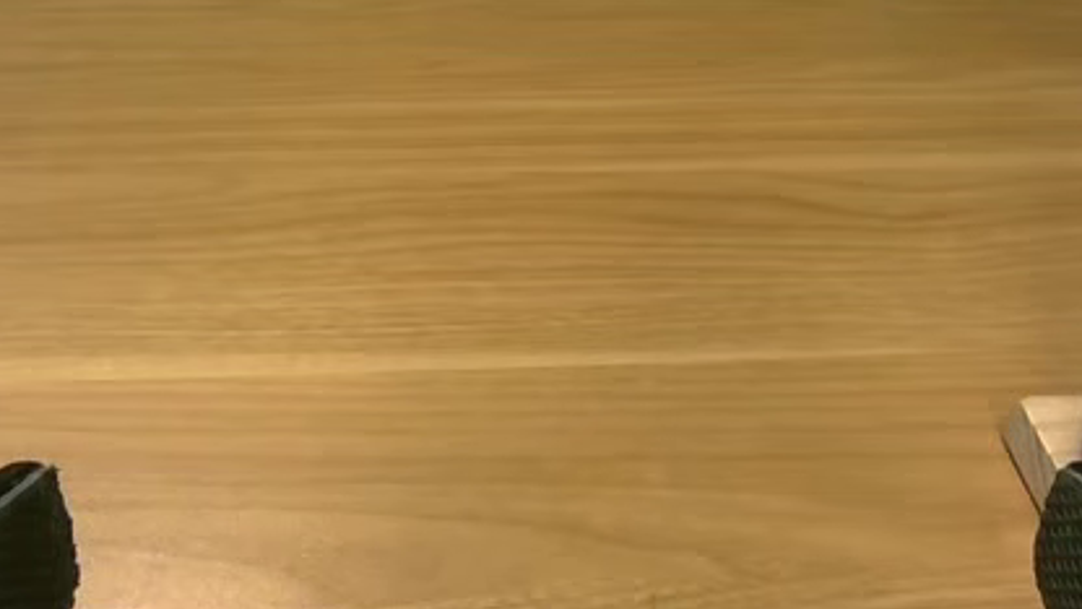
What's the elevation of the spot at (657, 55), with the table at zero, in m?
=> 0.000
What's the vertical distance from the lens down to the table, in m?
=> 0.227
